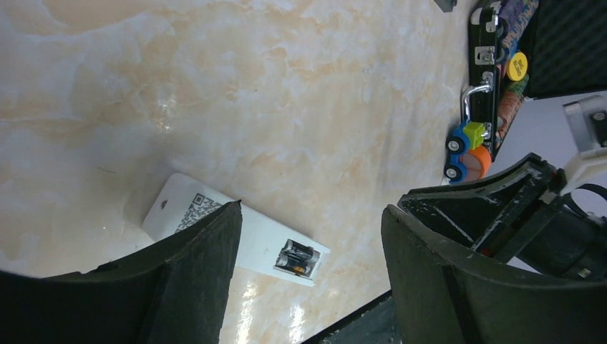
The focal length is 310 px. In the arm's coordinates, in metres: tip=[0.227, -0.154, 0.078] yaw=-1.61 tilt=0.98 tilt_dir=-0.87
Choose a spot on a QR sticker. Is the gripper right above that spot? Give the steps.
QR sticker: pixel (203, 206)
Spot straight below the gripper: (228, 182)
Gap right in the picture ≈ -0.029 m
Gap up in the picture ≈ -0.001 m
Picture right, in the arm's axes = (cos(yaw), sin(yaw)) = (cos(-1.61), sin(-1.61)) = (-0.039, -0.999)
Picture up, in the arm's axes = (-sin(yaw), cos(yaw)) = (0.999, -0.039)
Move = gap right · picture right + gap up · picture up = -0.029 · (-0.039, -0.999) + (-0.001) · (0.999, -0.039) = (0.000, 0.029) m
Target = tip + move = (0.227, -0.154) + (0.000, 0.029) = (0.227, -0.125) m
Length of the move = √(0.000² + 0.029²) = 0.029 m
Lined up (within 0.02 m)? 0.029 ≥ 0.02, so no
